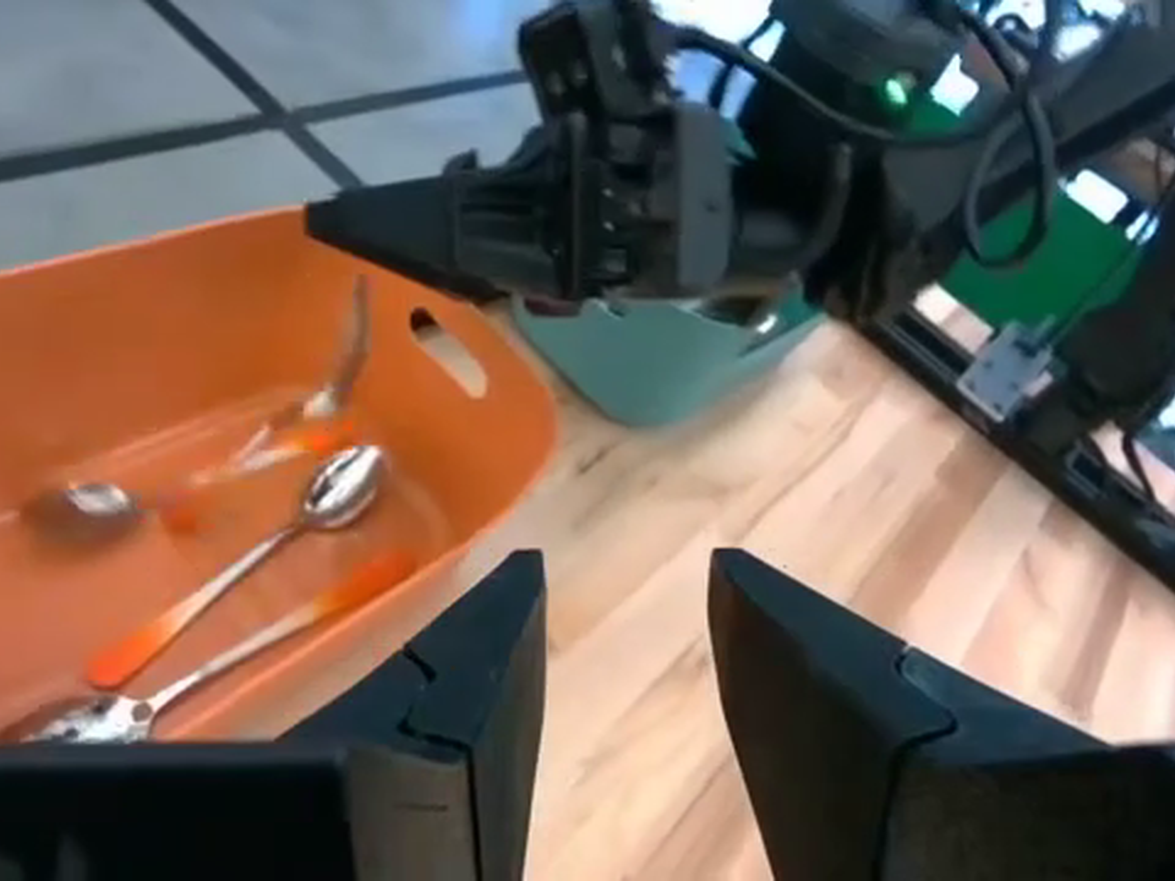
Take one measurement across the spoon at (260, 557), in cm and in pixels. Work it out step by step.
Actual size ≈ 16.8 cm
Edge pixels: (106, 689), (382, 455)
Apparent size = sqrt((382 - 106)^2 + (689 - 455)^2) = 362 px
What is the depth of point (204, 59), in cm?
203.7
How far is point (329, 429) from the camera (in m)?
0.453
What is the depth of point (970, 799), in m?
0.051
